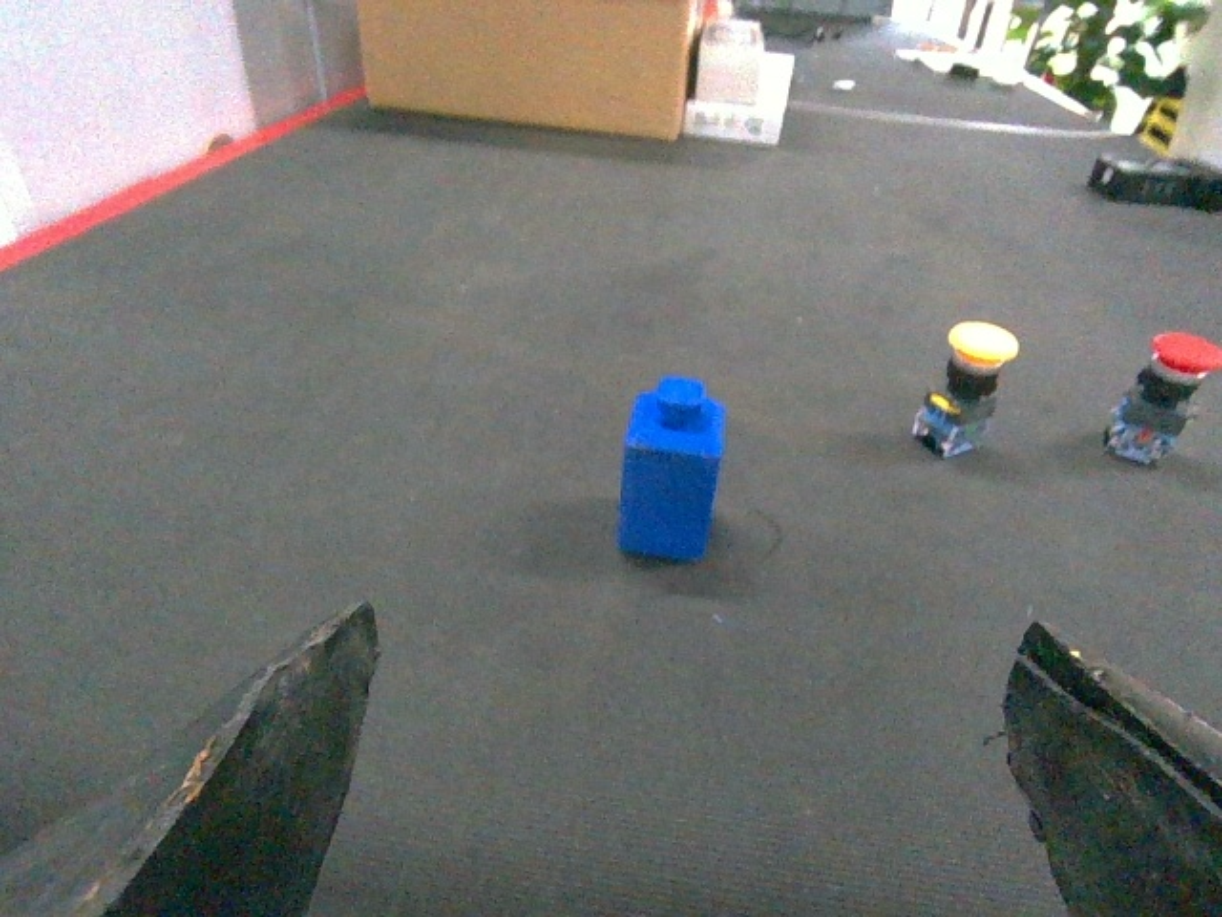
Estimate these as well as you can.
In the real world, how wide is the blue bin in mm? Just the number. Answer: 43
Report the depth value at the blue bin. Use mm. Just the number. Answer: 370
